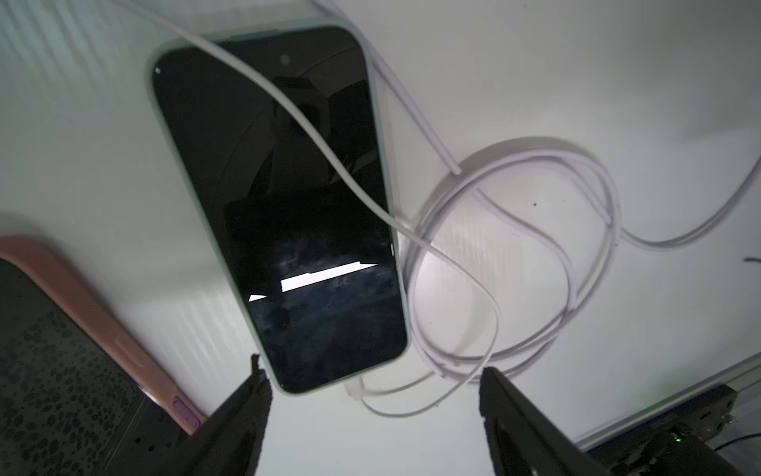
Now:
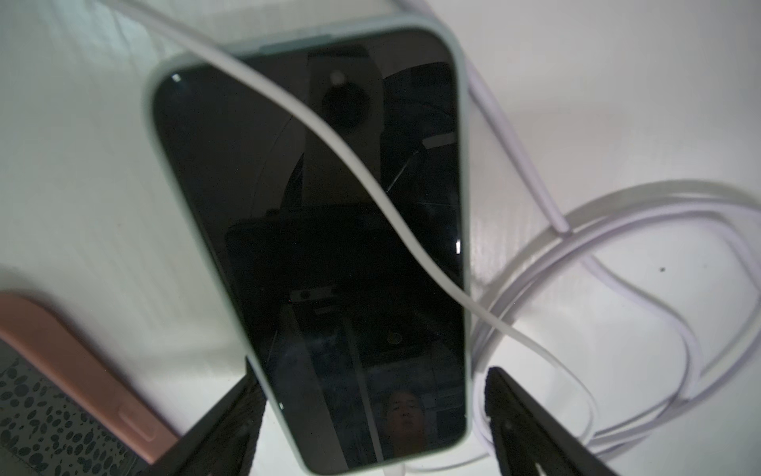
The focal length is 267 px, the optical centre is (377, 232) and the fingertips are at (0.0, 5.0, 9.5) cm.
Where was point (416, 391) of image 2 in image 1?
[364, 307]
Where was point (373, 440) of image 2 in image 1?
[334, 356]
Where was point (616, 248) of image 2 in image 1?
[497, 184]
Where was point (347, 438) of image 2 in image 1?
[312, 356]
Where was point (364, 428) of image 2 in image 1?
[325, 346]
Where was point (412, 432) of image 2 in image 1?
[365, 347]
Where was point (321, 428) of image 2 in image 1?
[290, 347]
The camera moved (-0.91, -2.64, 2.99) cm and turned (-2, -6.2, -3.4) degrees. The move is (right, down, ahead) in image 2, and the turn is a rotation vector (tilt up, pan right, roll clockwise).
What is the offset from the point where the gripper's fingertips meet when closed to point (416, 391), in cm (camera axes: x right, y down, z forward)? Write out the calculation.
In image 1: (364, 307)
Lens distortion: small
With the camera's turn undone = (364, 307) rotated by (2, 6.2, 3.4) degrees = (389, 297)
Shift in y = 297 - 391 = -94 px
Pixels from centre = 297 - 232 = 65 px
Depth = (focal length * move down - pixels from centre * move ahead) / shift = (267 * (-2.64) - 65 * 2.99) / (-94) = (-704.88 - 194.35) / (-94) = -899.23 / (-94) = 9.6 cm
Right of the camera: about 1.4 cm
Down from the camera: about 5.4 cm
Offset = (right, down, depth) - fingertips = (1.4, 5.4, 9.6) - (0.0, 5.0, 9.5) = (1.4, 0.4, 0.1) cm
Between the fingers? yes
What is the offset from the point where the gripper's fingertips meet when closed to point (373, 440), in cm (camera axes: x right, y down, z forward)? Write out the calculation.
In image 1: (334, 356)
Lens distortion: small
With the camera's turn undone = (334, 356) rotated by (2, 6.2, 3.4) degrees = (357, 342)
Shift in y = 342 - 440 = -98 px
Pixels from centre = 342 - 232 = 110 px
Depth = (focal length * move down - pixels from centre * move ahead) / shift = (267 * (-2.64) - 110 * 2.99) / (-98) = (-704.88 - 328.9) / (-98) = -1033.78 / (-98) = 10.5 cm
Right of the camera: about -0.1 cm
Down from the camera: about 7.7 cm
Offset = (right, down, depth) - fingertips = (-0.1, 7.7, 10.5) - (0.0, 5.0, 9.5) = (-0.1, 2.7, 1.0) cm
Between the fingers? no
